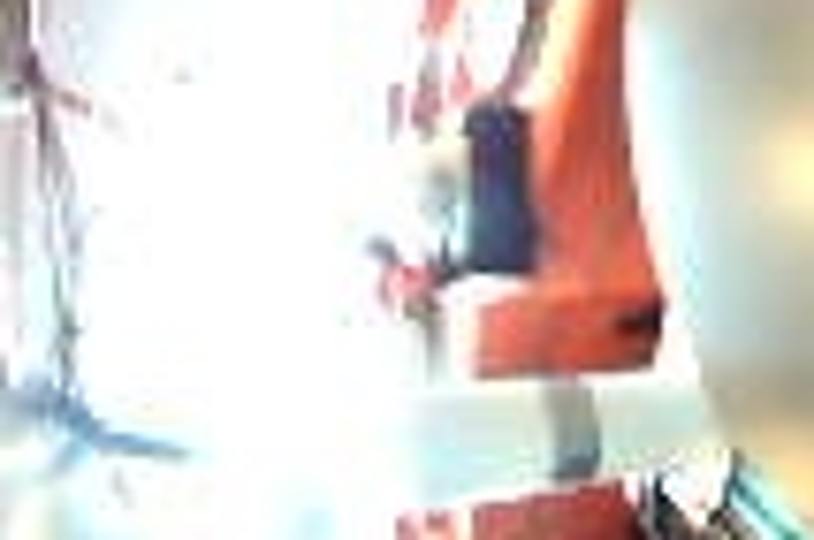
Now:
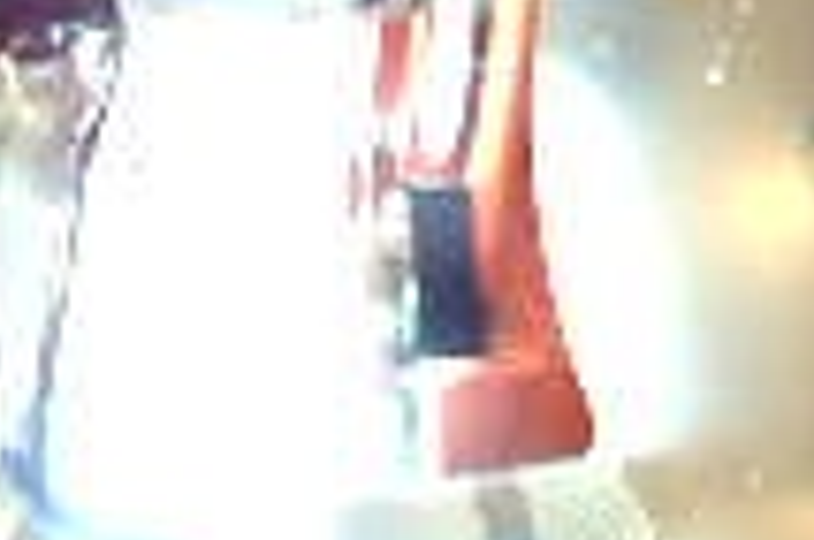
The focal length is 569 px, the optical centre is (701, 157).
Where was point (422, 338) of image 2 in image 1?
[470, 254]
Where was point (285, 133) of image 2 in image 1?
[332, 54]
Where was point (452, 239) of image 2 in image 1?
[510, 159]
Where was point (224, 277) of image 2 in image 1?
[262, 192]
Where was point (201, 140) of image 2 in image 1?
[248, 57]
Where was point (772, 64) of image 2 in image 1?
out of view
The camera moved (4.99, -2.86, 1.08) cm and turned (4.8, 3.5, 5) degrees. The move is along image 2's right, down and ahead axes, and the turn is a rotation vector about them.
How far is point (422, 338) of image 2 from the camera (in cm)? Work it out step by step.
Same point in image 1: (470, 254)
Lens distortion: too large to triangulate
Estimated depth: about 98.3 cm
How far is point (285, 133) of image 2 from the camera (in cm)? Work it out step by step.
Same point in image 1: (332, 54)
Lens distortion: too large to triangulate
Estimated depth: about 425.9 cm
